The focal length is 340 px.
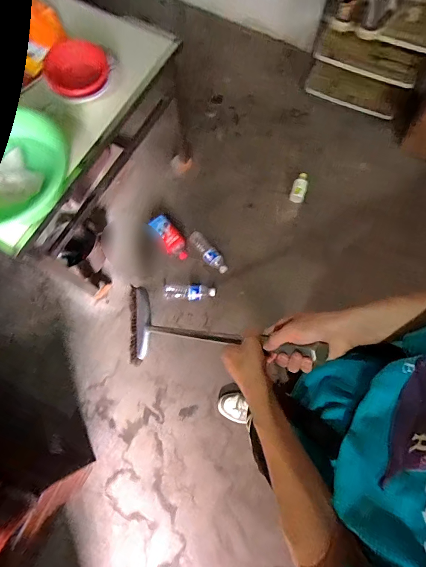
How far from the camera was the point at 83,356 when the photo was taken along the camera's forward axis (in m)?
1.362

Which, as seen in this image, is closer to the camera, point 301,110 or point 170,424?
point 170,424

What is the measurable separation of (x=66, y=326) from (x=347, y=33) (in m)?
1.594

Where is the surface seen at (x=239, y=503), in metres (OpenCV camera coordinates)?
(0.096, 0.789, 1.202)

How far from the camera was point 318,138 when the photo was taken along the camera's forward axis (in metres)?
1.588

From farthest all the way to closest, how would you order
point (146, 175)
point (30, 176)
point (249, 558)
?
point (146, 175)
point (249, 558)
point (30, 176)

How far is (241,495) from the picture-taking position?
120.8 centimetres

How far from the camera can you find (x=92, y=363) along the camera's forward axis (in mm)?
1353

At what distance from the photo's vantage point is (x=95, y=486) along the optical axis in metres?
1.217

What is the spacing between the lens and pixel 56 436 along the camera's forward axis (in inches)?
49.03

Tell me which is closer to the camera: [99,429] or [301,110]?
[99,429]

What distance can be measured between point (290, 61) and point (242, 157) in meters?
0.469

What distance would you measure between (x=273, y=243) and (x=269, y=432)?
4.012ft

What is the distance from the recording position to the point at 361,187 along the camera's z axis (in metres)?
1.605

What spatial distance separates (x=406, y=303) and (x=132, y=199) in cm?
132.8

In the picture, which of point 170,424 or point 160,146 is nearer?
point 170,424

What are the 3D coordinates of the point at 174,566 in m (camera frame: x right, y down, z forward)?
(-0.131, 0.956, 1.132)

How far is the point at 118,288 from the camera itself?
1487 mm

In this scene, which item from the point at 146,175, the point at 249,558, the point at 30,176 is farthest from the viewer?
the point at 146,175

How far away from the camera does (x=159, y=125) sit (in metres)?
1.488

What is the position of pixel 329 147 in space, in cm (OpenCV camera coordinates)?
(55.1, -64.4, 158.5)

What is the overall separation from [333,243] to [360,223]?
0.594 feet

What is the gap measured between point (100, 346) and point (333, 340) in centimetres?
113.3
